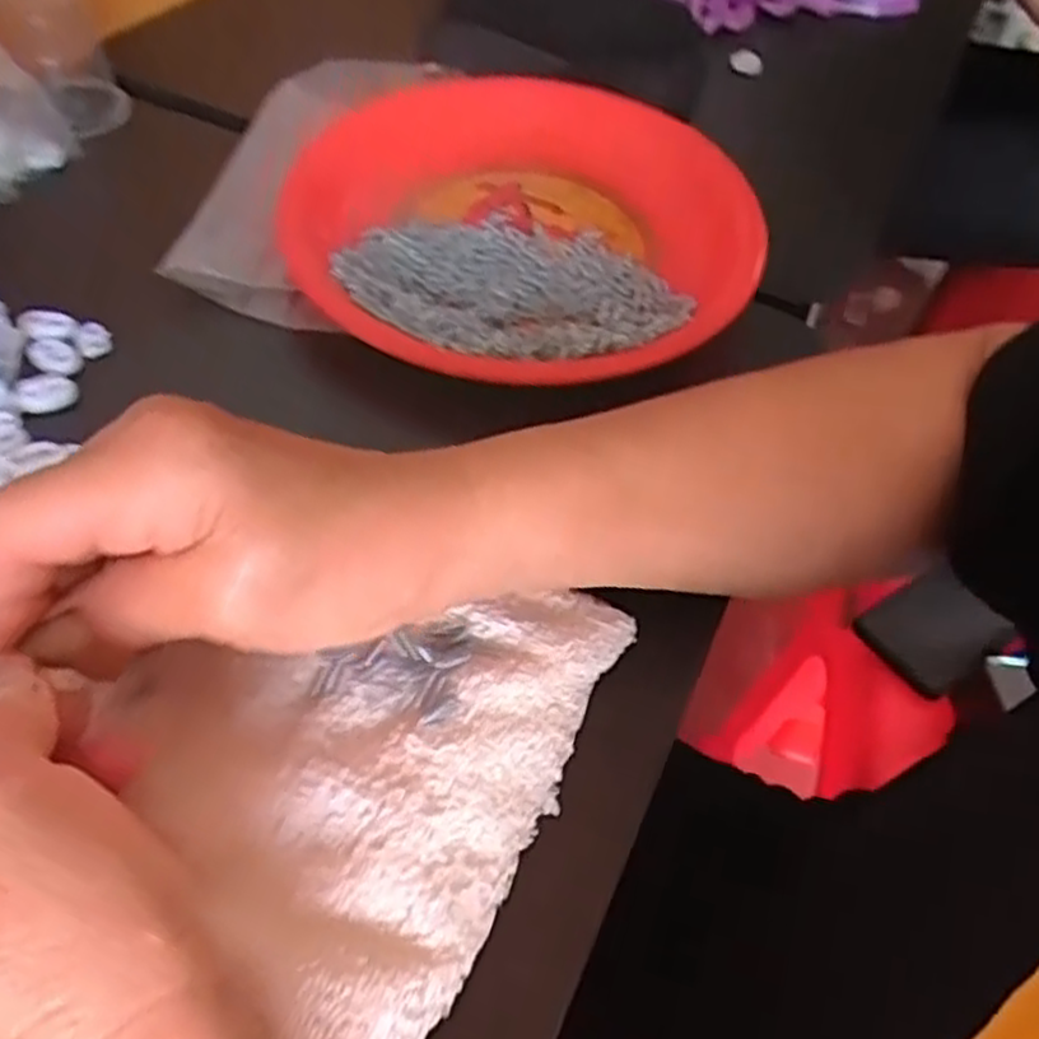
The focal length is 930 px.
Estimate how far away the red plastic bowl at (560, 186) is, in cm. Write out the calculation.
Endpoints: (276, 230), (768, 230)
Actual span ≈ 23.9 cm
Span in pixels = 768 - 276 = 492 px
Distance from the camera = focal length * actual span / span in pixels = 930 * 23.9 / 492 = 45.2 cm
